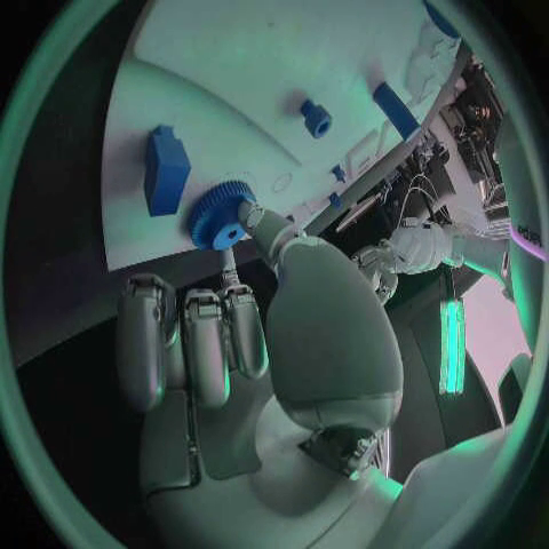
Give me the depth of the gear seen at (219,214). (in inches) A rough figure will do. Just the number.

4

delta depth pixel (352,145) vs pixel (232,192), in inches? A rough figure will do. Just the number.

2

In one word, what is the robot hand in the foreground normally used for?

Grasping

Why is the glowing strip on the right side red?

It isn't red; it's green.

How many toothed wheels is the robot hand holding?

Just one

